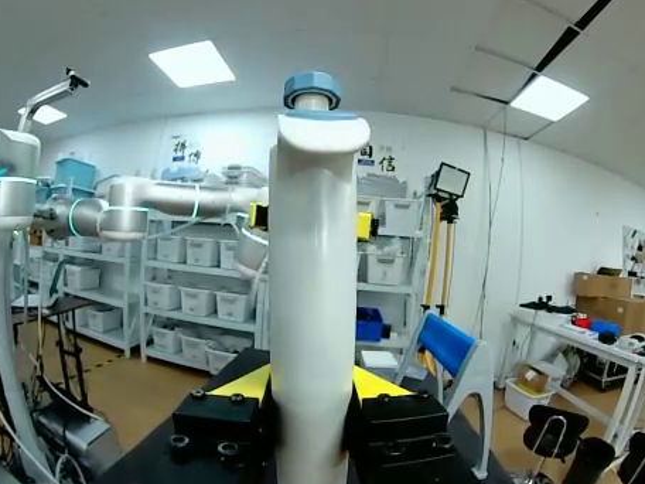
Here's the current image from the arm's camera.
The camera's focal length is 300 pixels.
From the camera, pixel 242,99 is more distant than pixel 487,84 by 0.76 metres.
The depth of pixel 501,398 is 2.06 metres.
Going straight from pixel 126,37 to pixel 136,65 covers 0.43 metres.
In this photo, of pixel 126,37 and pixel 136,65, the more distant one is pixel 136,65.
